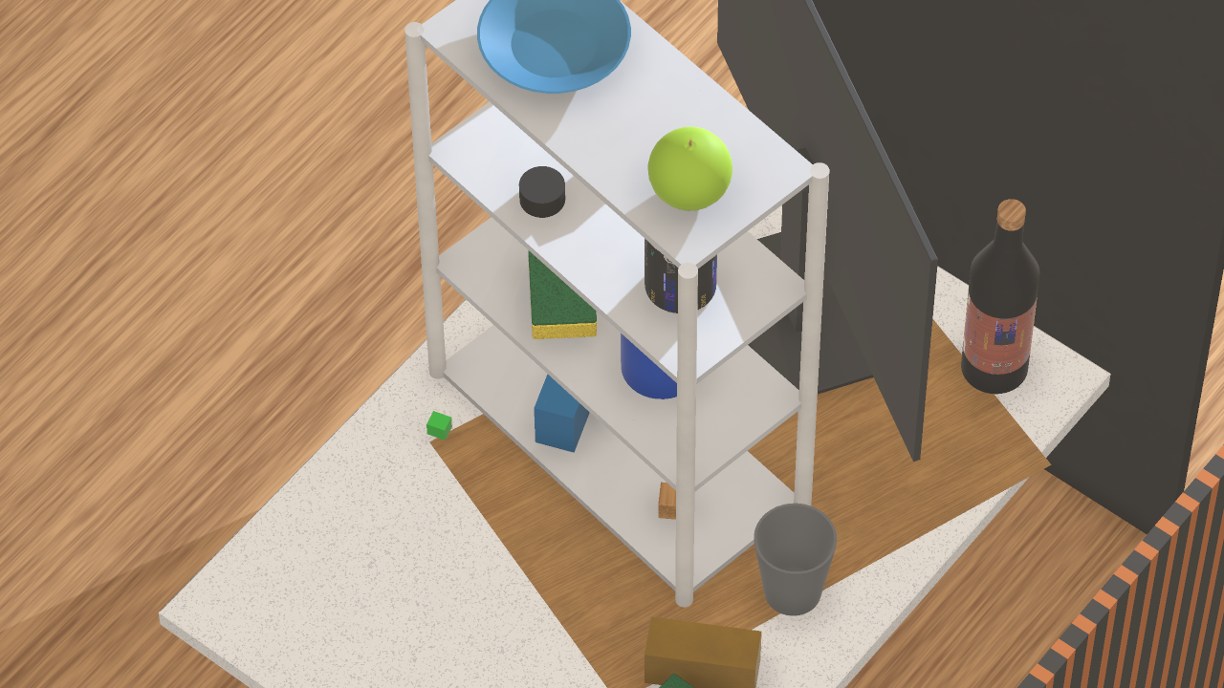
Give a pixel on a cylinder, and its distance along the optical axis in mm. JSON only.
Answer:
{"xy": [542, 191], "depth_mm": 4796}

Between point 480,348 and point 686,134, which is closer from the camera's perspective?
point 686,134

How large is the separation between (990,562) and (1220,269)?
0.64 m

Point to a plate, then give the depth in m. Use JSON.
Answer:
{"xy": [554, 42], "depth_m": 4.673}

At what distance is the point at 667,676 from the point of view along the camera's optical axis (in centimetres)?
495.8

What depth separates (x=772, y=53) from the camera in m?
5.06

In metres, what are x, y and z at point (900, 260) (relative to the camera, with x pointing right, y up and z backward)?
(0.300, 0.087, -4.787)

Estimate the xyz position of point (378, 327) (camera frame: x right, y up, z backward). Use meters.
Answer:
(-0.304, 0.022, -5.994)

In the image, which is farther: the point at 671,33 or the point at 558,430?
the point at 671,33

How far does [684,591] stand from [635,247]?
433 millimetres

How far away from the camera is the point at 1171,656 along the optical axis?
15.663ft

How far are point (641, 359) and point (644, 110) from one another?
351 mm

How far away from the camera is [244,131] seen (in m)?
6.17

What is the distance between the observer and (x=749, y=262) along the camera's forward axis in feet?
15.67

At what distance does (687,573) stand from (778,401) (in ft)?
0.71

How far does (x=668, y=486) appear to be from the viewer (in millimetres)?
5072

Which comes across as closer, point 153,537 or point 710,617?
point 710,617

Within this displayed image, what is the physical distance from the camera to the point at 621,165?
180.74 inches

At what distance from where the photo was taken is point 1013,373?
5.16m
